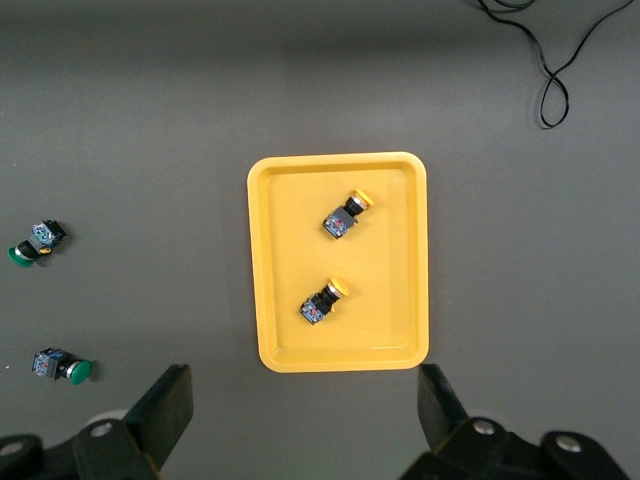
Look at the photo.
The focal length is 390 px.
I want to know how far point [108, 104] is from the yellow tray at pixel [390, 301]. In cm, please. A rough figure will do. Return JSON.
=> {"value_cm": 54}
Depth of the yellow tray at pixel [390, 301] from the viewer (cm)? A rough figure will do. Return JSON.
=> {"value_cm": 62}
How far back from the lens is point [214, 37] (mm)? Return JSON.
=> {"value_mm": 585}
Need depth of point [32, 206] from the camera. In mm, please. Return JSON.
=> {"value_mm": 623}
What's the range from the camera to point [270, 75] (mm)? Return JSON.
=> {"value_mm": 589}
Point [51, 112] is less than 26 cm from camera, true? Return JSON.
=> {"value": false}
